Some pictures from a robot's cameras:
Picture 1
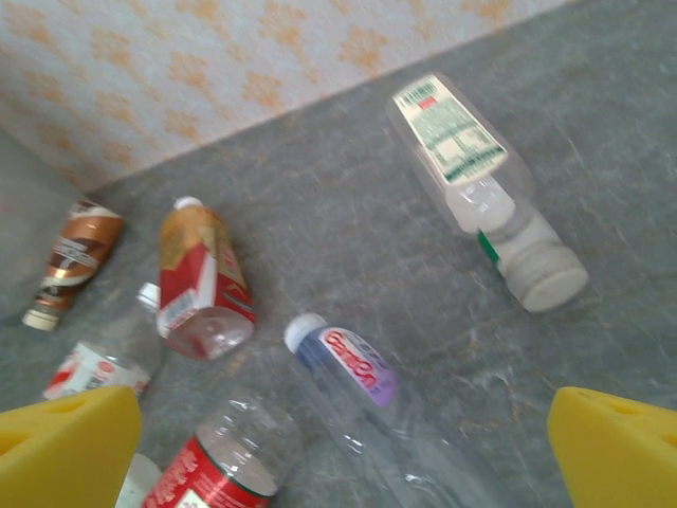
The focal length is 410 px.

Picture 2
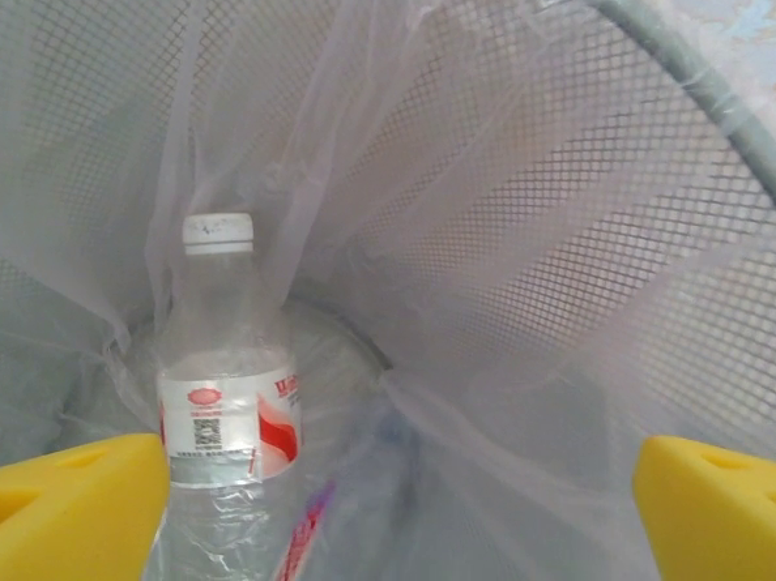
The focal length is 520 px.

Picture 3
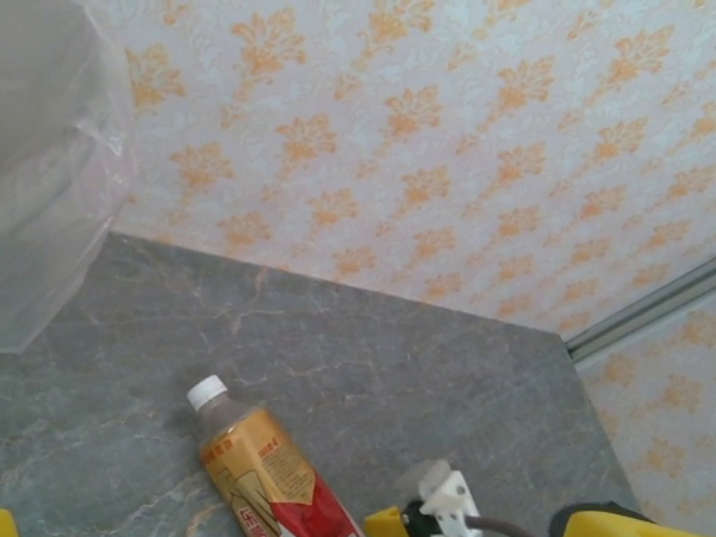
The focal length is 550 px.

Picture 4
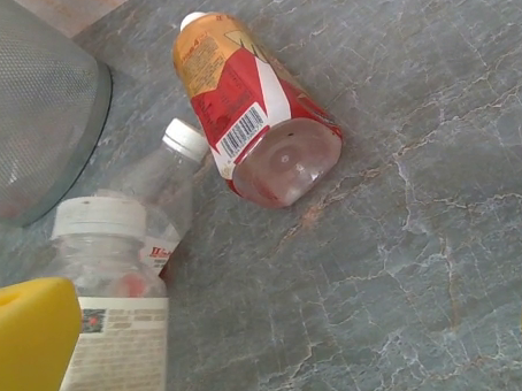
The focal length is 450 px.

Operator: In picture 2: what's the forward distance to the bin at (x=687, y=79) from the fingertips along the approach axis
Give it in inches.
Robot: About 2.8 in
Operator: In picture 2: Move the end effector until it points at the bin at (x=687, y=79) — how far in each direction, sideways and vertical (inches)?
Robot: 2.9 in right, 2.3 in up
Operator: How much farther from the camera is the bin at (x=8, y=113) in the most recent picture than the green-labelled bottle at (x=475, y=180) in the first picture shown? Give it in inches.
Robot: 5.3 in
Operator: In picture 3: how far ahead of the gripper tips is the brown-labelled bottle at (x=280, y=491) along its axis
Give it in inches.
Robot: About 9.3 in
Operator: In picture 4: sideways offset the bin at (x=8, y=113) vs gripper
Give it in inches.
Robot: 10.2 in left
